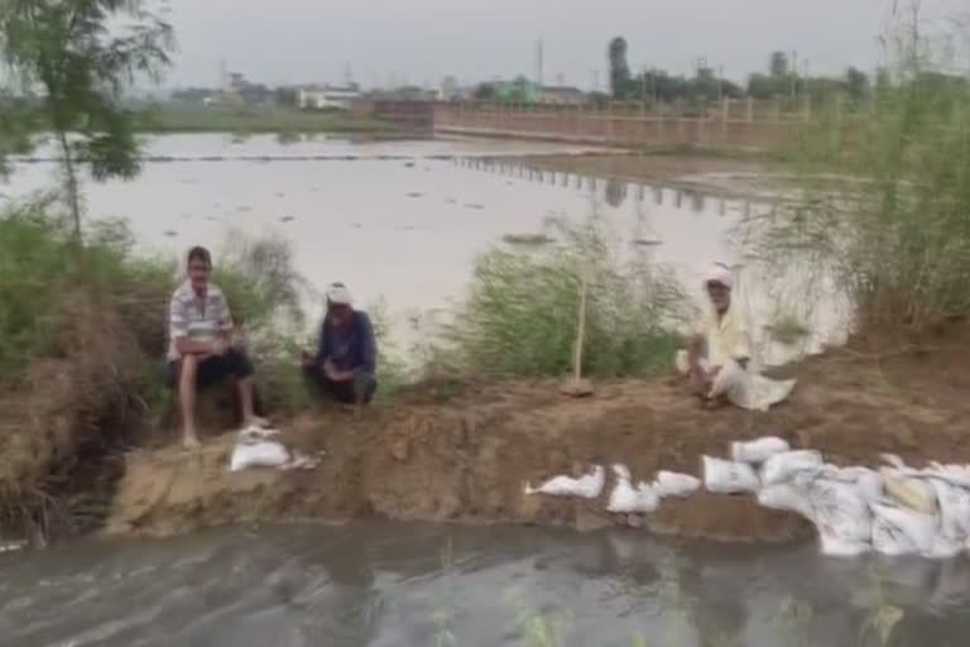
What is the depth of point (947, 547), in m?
6.879
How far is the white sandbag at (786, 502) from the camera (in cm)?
727.0
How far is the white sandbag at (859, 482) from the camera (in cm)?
718.4
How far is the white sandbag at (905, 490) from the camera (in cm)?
710.5
